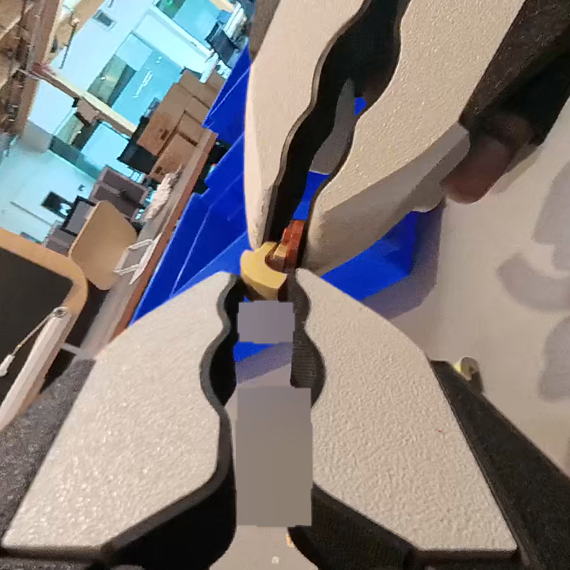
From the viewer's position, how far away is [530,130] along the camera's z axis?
146 mm

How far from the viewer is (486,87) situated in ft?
0.40

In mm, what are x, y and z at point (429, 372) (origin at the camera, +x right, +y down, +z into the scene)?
(27, 17, 92)

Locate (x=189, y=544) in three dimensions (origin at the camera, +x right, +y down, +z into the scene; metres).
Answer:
(-0.014, 0.037, 0.067)

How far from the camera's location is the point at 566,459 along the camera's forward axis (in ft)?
0.61

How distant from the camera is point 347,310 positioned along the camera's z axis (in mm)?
109

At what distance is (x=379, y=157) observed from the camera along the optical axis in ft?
0.43

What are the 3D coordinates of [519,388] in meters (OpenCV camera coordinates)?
(0.102, 0.046, 0.218)

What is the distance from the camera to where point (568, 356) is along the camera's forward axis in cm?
20.9

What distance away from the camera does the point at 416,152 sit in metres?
0.13

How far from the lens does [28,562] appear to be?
57 mm

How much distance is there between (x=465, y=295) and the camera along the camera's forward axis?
0.28 m
